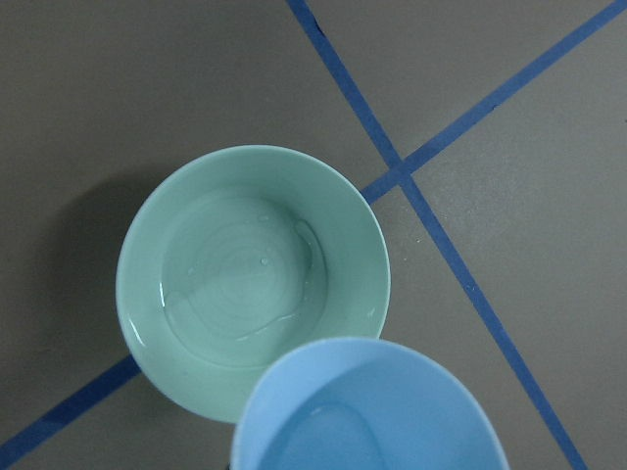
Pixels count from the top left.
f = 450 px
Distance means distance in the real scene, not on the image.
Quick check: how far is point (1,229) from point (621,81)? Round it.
~16 inches
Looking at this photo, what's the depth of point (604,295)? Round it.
~13 inches
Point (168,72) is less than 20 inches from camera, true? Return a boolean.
true
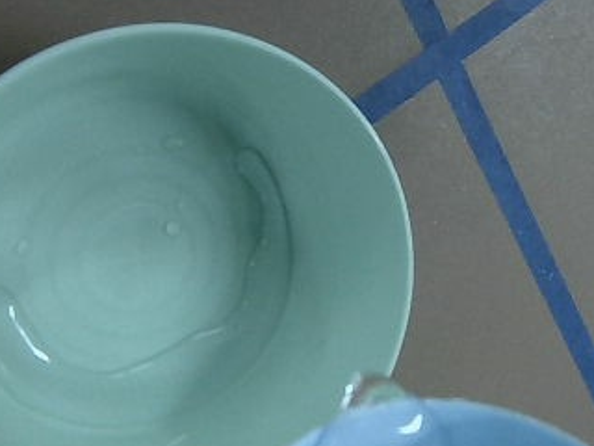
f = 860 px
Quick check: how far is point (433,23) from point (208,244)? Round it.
~4 inches
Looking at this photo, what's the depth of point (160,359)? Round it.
~9 inches
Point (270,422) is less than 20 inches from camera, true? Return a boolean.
true
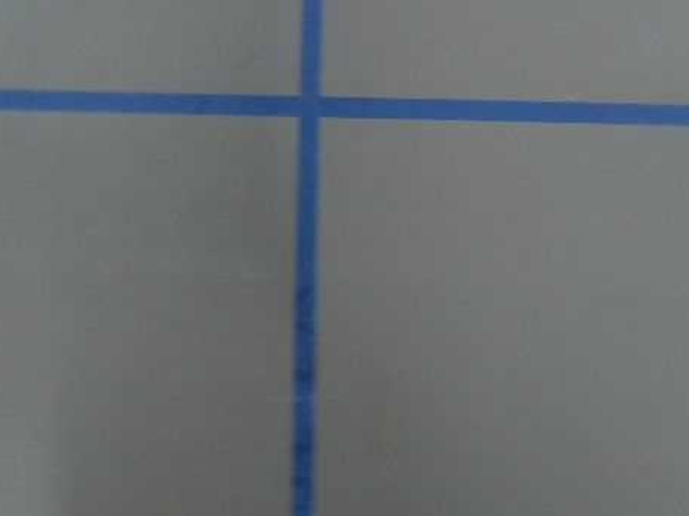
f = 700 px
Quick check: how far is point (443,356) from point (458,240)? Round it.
~2 inches
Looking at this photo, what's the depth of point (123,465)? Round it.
~13 inches
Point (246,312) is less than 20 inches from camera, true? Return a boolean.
true
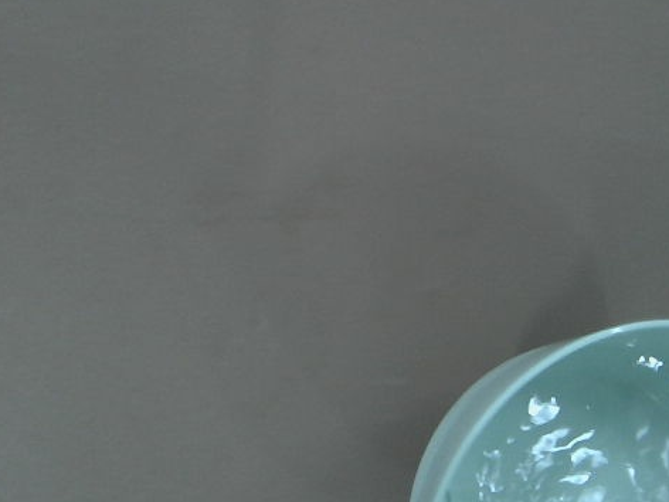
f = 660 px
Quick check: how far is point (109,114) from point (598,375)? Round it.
~7 inches
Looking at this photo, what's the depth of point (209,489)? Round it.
~9 inches
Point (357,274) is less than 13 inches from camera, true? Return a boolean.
true
